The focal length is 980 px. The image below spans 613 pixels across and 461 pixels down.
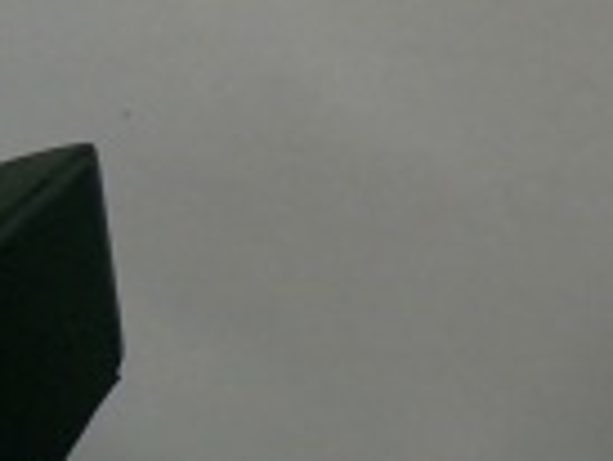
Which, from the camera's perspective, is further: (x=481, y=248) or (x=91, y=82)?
(x=91, y=82)

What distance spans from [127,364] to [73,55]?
6.0 centimetres

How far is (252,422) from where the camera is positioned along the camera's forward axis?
0.158m

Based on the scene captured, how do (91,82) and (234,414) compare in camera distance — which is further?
(91,82)

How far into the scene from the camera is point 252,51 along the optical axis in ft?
0.591

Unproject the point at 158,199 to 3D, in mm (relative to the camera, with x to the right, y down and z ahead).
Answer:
(-24, -6, 174)

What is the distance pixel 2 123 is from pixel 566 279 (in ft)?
0.340

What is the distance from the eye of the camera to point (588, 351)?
0.149 meters

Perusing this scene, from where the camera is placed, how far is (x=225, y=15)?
184mm

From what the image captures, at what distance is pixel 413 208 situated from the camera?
0.164 m

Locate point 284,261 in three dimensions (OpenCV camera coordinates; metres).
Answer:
(-0.003, 0.005, 0.166)

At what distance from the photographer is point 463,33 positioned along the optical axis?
0.172m

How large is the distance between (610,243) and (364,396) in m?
0.046

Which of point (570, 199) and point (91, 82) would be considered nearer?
point (570, 199)

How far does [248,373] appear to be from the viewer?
161 mm

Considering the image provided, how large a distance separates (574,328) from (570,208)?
0.80 inches

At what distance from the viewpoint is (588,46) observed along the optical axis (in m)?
0.166

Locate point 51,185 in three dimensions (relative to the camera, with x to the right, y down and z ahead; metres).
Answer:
(-0.021, -0.004, 0.087)

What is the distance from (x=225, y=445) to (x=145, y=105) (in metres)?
0.062

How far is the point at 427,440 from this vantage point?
15.1 centimetres
